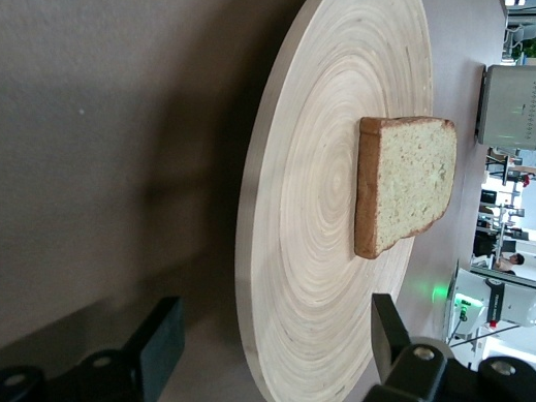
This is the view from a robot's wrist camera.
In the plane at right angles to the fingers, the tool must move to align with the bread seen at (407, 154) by 3.9 inches to the right and 2.0 inches up.
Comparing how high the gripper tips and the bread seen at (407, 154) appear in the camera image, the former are lower.
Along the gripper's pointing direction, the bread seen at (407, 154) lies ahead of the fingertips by 7.3 inches.
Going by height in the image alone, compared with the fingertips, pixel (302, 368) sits lower.
